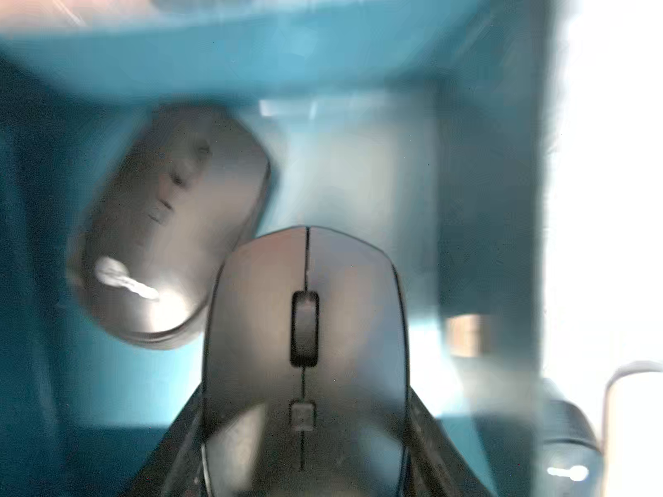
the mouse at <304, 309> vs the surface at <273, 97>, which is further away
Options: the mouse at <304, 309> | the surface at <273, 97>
the surface at <273, 97>
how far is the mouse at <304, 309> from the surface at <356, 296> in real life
1.4 centimetres
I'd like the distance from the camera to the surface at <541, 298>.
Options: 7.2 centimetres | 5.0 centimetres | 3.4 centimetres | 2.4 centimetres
7.2 centimetres
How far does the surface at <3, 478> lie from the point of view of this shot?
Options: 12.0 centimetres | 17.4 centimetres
12.0 centimetres
